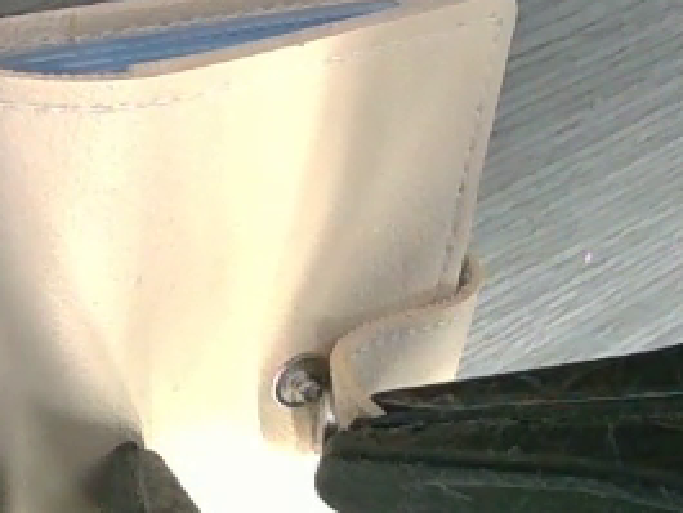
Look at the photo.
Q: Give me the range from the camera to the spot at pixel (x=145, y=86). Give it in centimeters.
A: 11.3 cm
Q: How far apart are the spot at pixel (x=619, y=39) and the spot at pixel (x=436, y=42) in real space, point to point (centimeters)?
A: 6.4 cm
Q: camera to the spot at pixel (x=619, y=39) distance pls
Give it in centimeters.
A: 19.6 cm
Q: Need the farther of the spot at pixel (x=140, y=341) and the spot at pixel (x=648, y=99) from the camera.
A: the spot at pixel (x=648, y=99)
